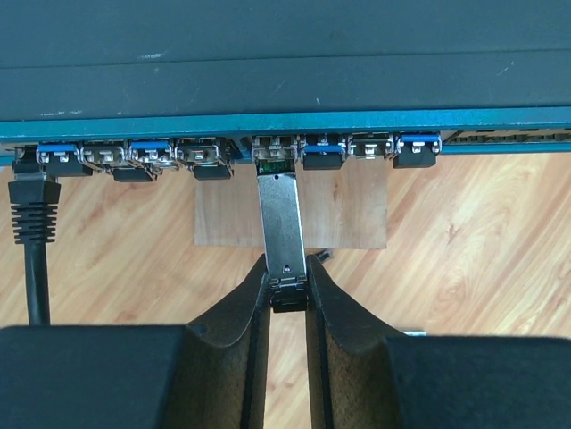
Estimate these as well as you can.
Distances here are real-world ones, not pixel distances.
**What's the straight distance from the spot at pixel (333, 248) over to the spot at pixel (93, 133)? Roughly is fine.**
323 mm

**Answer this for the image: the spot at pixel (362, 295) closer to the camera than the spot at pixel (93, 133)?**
no

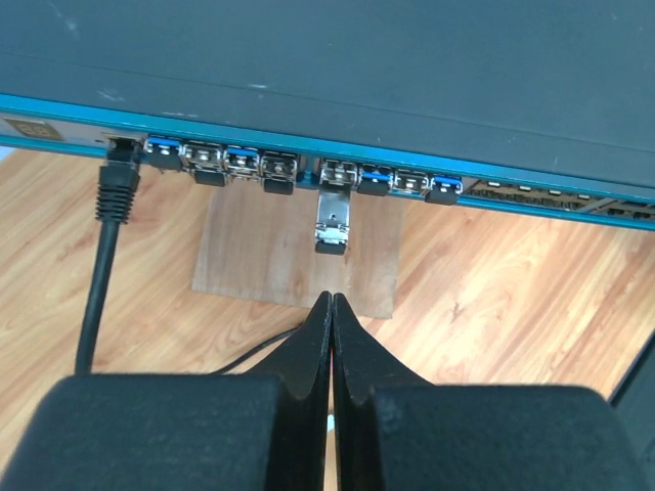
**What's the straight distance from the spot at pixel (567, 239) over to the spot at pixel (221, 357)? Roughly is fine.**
440 mm

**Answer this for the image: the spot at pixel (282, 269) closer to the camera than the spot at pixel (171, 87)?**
no

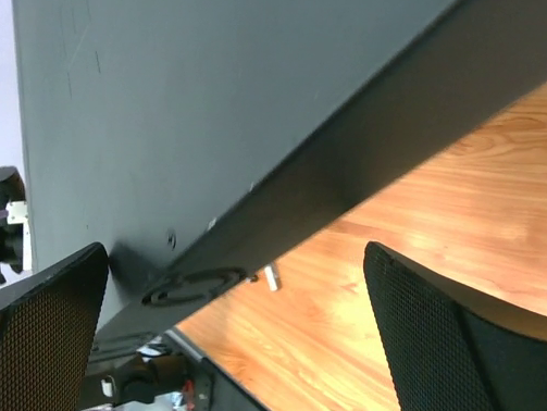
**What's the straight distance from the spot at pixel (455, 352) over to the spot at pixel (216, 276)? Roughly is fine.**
73 mm

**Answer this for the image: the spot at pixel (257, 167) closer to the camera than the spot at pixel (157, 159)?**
yes

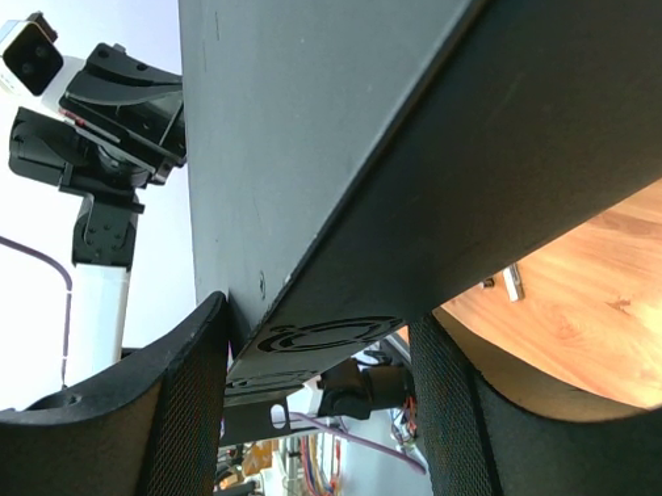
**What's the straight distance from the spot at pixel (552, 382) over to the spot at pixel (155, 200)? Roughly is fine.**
892 mm

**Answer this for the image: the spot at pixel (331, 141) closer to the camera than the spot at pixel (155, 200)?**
yes

